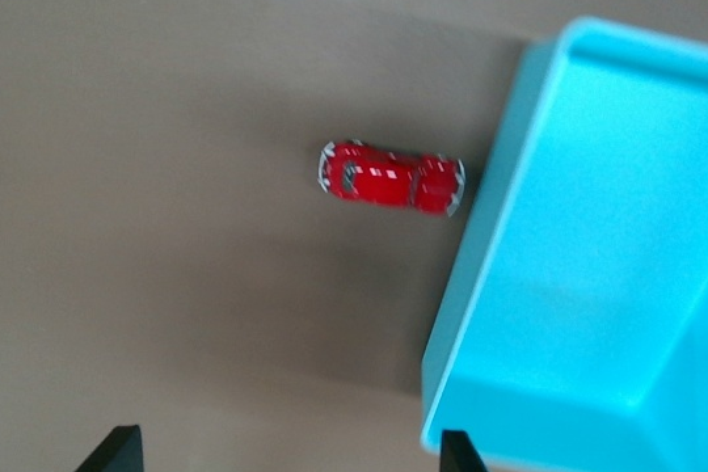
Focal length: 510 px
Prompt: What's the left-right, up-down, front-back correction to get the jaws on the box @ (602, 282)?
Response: Right: 10.1 inches; up: 0.2 inches; forward: 11.3 inches

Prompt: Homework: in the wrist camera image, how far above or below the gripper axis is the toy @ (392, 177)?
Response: Up: 3.7 inches

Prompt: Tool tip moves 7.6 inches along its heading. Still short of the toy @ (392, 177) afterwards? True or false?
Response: True

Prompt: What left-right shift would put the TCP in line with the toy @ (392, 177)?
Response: Right: 2.4 inches

